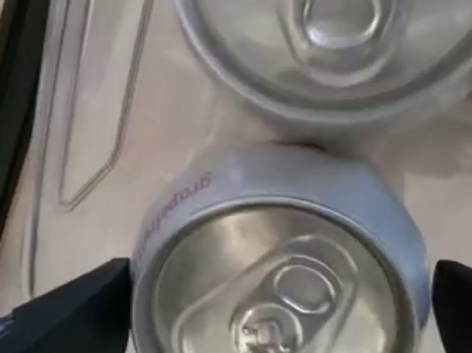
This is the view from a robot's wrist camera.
At what distance from the camera does the silver can at (283, 308) appear?
1. 0.09 m
2. 0.17 m
=> 1
